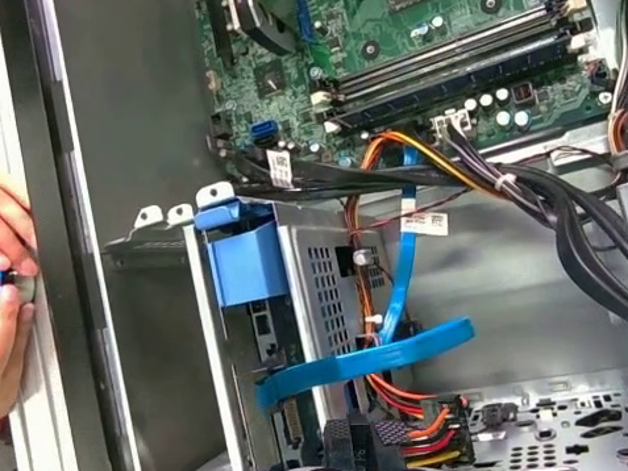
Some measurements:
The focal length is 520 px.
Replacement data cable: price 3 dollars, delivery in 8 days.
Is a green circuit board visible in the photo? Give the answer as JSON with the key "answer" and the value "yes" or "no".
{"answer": "yes"}
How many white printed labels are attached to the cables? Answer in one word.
Two
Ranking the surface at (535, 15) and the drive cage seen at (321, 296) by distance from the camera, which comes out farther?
the surface at (535, 15)
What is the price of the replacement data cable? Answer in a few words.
3 dollars
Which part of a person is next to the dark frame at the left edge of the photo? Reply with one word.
Fingers
